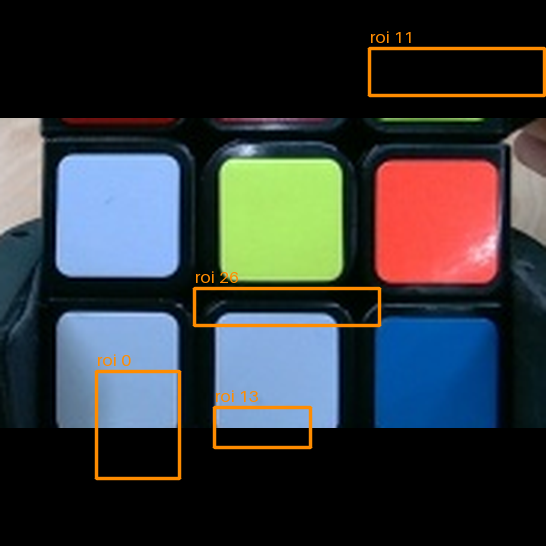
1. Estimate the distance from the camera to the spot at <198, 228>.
8.2 centimetres.
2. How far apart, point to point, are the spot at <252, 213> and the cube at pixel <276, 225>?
0.3 centimetres.
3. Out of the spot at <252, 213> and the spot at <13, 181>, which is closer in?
The spot at <252, 213>.
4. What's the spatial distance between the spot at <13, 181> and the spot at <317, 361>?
32.4 centimetres.
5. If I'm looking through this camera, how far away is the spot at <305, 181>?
8.2 centimetres.
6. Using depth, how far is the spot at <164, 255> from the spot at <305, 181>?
2.0 centimetres.
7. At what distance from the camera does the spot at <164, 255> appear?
8.1 centimetres.
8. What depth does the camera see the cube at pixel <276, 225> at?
8.2 centimetres.
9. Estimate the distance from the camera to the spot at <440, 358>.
8.6 centimetres.
